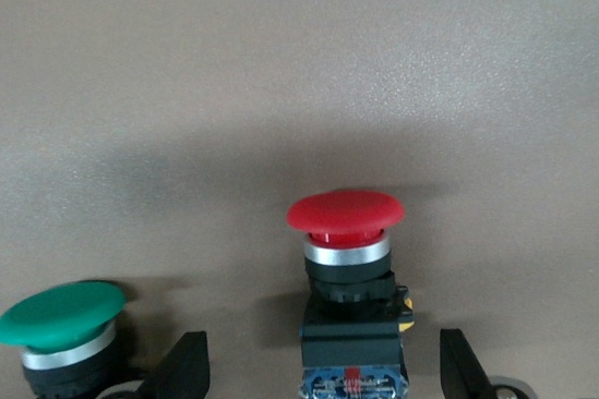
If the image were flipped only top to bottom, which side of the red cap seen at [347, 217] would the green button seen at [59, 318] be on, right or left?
left

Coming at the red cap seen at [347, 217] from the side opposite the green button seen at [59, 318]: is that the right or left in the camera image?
right

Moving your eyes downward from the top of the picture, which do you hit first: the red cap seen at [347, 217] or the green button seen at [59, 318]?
the red cap

